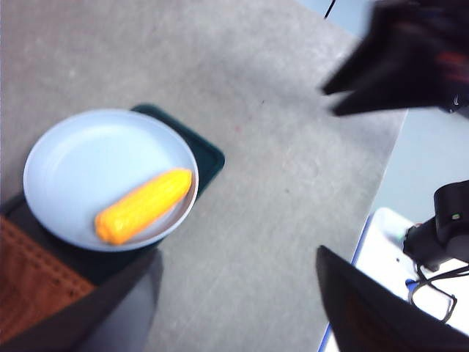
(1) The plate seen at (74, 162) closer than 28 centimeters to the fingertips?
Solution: No
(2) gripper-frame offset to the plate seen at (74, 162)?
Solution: 21.7 centimeters to the left, 6.5 centimeters down, 31.0 centimeters forward
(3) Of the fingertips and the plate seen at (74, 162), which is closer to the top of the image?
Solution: The plate seen at (74, 162)
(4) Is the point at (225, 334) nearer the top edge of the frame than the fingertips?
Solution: No
